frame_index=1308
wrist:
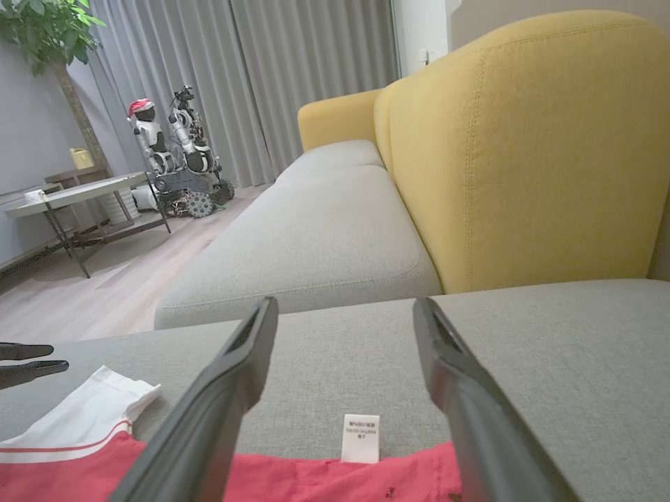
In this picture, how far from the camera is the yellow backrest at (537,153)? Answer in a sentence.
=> I'd estimate 1.5 ft.
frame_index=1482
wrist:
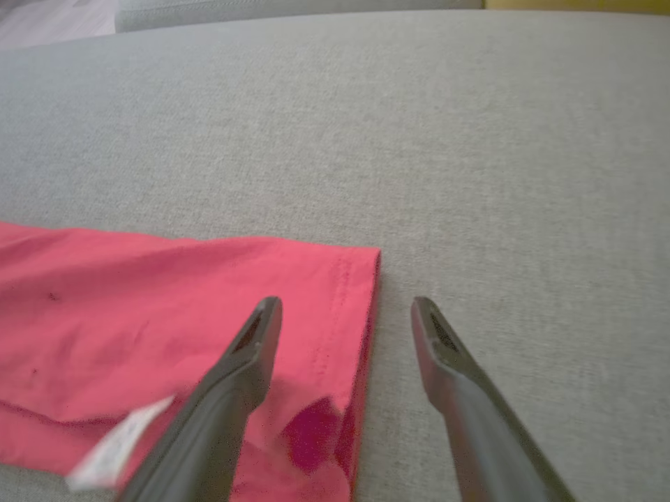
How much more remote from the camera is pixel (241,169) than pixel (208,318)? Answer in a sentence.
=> That's about 0.2 ft.
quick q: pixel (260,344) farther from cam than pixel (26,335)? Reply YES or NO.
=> NO.
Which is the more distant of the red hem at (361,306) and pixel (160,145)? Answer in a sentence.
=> It would be pixel (160,145).
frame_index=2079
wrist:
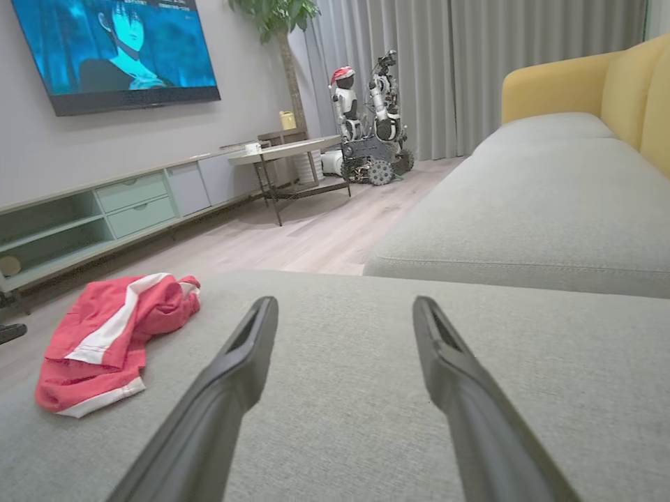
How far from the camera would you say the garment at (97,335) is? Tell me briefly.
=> About 1.2 ft.
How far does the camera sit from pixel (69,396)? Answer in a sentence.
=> It's about 1.0 ft away.
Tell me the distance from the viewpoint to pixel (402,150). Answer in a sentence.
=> I'd estimate 10.3 ft.
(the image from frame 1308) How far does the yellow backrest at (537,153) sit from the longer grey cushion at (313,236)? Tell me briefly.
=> approx 1.5 ft
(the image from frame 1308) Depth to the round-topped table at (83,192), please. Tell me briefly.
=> Around 6.5 ft.
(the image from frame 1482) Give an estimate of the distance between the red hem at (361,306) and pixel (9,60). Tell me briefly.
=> Looks like 1.7 ft.
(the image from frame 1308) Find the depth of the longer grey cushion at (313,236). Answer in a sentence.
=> The camera is 2.5 ft from the longer grey cushion at (313,236).
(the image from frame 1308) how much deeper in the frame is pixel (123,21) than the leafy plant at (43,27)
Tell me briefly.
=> 2.3 ft behind.
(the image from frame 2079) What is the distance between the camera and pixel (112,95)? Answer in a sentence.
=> I'd estimate 7.1 ft.
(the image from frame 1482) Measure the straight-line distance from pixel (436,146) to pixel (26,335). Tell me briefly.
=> Looks like 0.8 ft.
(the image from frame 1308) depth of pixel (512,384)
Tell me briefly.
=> Depth: 0.9 ft.
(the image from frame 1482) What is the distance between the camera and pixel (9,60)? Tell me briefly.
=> 1.3 ft, roughly.
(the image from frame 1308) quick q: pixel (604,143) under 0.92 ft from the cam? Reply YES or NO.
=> NO.
